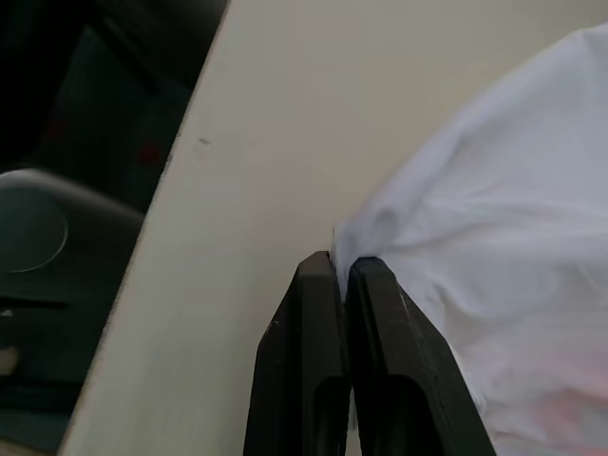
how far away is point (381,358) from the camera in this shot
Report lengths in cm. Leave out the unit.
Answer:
6.1
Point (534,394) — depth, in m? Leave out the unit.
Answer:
0.098
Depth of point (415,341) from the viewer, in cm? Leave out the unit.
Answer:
6.3
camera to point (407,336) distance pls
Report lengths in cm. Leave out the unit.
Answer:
6.4
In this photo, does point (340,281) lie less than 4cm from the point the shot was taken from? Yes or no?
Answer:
no
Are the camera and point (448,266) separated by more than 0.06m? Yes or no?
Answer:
yes
